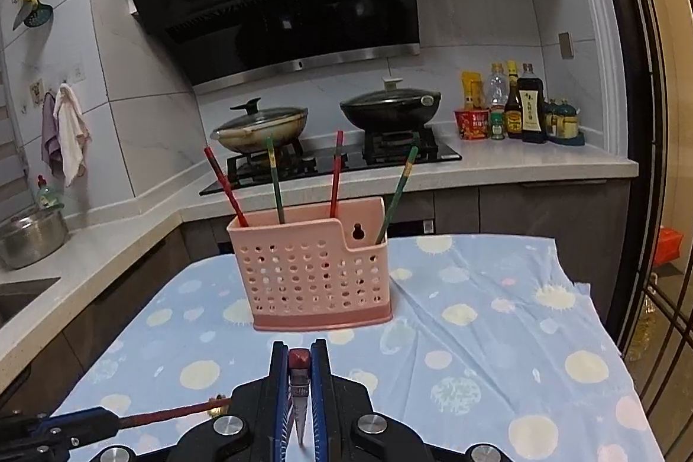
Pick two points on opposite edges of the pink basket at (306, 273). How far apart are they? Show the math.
Real span ≈ 17.8 cm
Edge pixels: (242, 276), (387, 258)
Apparent span = √((387 − 242)² + (276 − 258)²) = 146 px
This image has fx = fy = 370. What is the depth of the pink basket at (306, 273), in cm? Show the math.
Depth = focal length × real span / apparent span = 370 × 17.8 / 146 = 45.1 cm
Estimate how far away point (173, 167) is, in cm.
121.8
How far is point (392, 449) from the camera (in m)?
0.068
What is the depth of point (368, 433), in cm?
7.4
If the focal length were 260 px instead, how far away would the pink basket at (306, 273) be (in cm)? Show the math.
Depth = focal length × real span / apparent span = 260 × 17.8 / 146 = 31.7 cm
